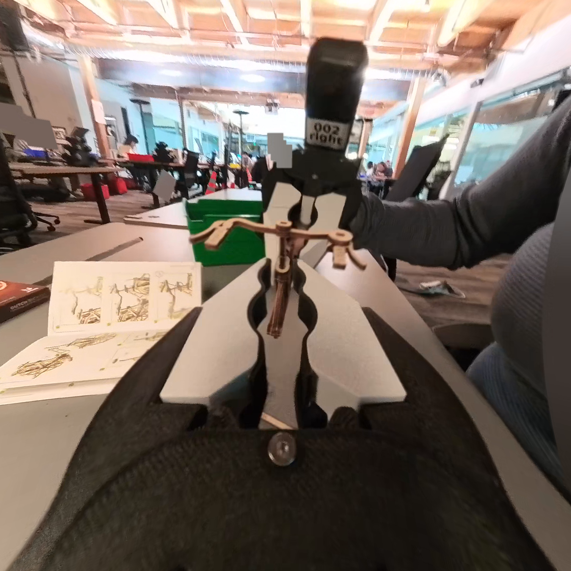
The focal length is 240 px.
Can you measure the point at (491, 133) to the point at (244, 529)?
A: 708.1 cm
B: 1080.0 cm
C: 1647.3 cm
A: 708.1 cm
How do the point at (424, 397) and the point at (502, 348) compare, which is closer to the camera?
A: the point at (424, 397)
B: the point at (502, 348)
A: the point at (424, 397)
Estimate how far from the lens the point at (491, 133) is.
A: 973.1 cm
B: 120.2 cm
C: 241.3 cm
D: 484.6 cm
D: 484.6 cm
